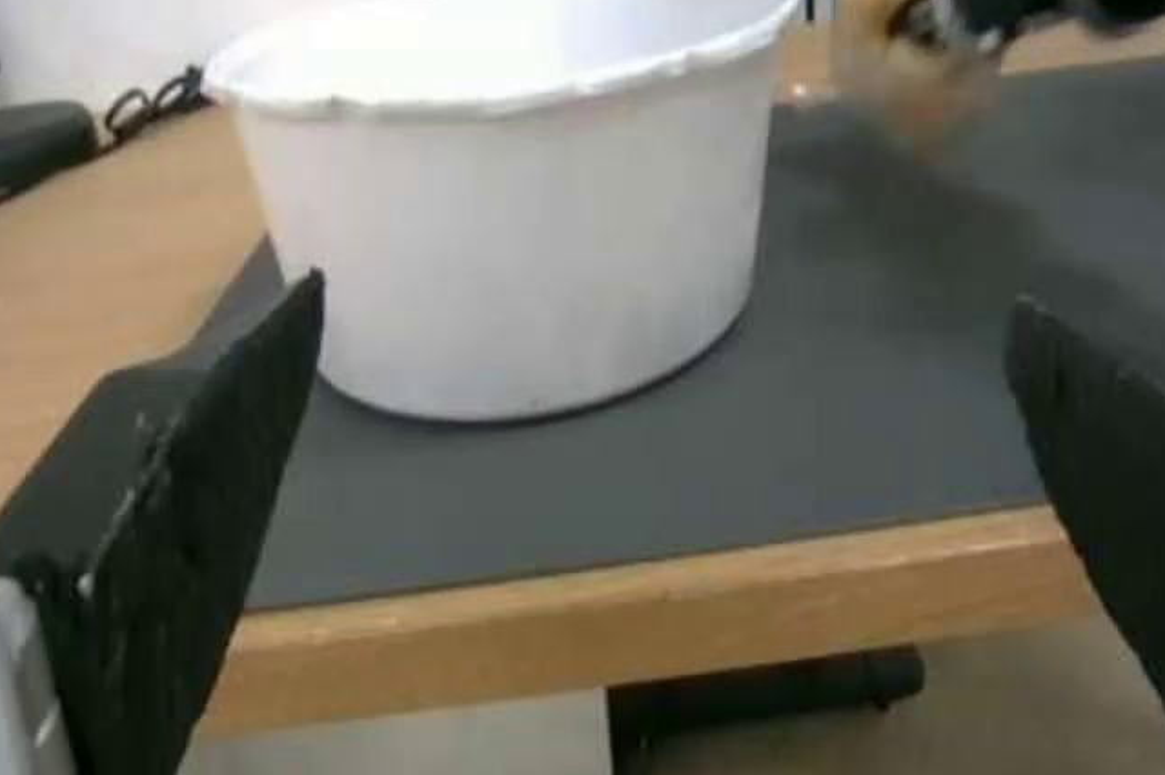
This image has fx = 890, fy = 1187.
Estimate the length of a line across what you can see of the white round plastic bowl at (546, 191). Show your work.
Actual span ≈ 18.5 cm
Edge pixels: (271, 237), (763, 156)
Apparent span = √((763 - 271)² + (237 - 156)²) = 499 px
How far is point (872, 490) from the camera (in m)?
0.281
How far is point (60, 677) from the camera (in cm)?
7.9
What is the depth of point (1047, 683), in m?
1.269
